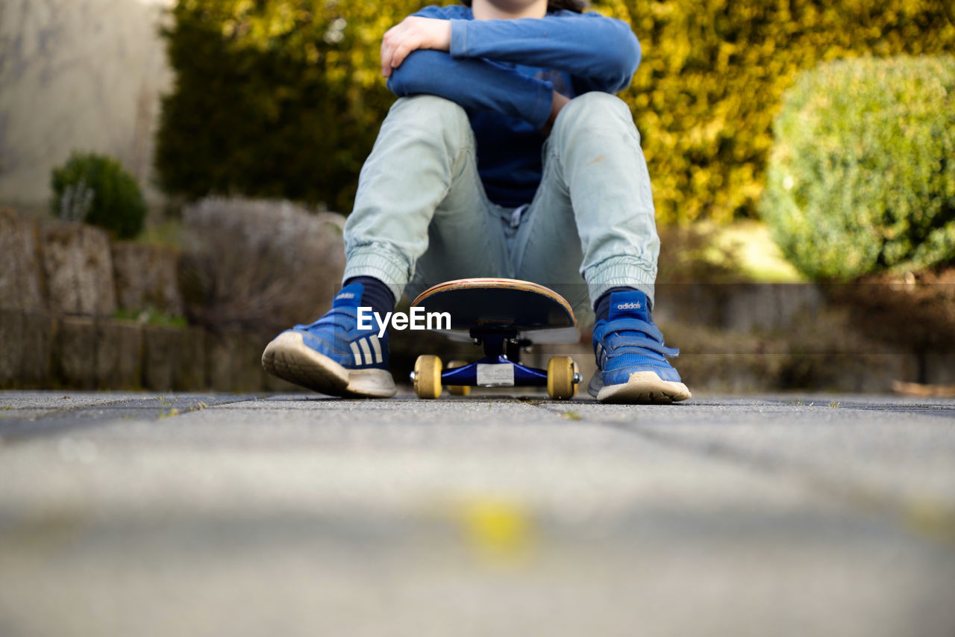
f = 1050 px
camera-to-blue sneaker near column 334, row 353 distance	4.1 ft.
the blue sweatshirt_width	1.1 ft.
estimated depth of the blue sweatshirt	4.8 ft.
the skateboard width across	0.7 ft.
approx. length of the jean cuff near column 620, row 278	0.3 ft.
